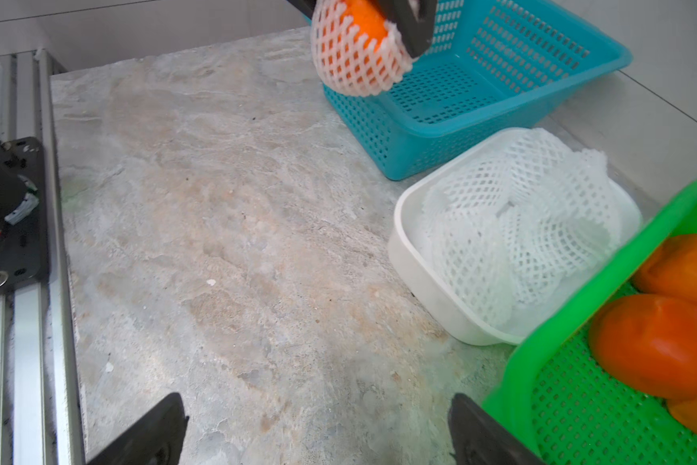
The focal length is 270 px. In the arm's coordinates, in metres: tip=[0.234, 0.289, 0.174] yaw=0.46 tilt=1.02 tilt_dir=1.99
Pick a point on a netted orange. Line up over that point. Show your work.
Netted orange: pixel (355, 56)
Where the gripper would land: (299, 420)
Offset right in the picture ≈ 0.023 m
Offset up in the picture ≈ 0.184 m
Picture right, in the arm's axes = (cos(yaw), sin(yaw)) = (cos(0.46), sin(0.46)) = (0.896, 0.444)
Picture up, in the arm's axes = (-sin(yaw), cos(yaw)) = (-0.444, 0.896)
Move = offset right * picture right + offset up * picture up = 0.023 * (0.896, 0.444) + 0.184 * (-0.444, 0.896) = (-0.061, 0.175) m
Goal = tip + move = (0.234, 0.289) + (-0.061, 0.175) = (0.173, 0.464) m
Distance to move = sqrt((-0.061)^2 + 0.175^2) = 0.185 m
Lined up already (within 0.02 m)? 0.185 >= 0.02, so no
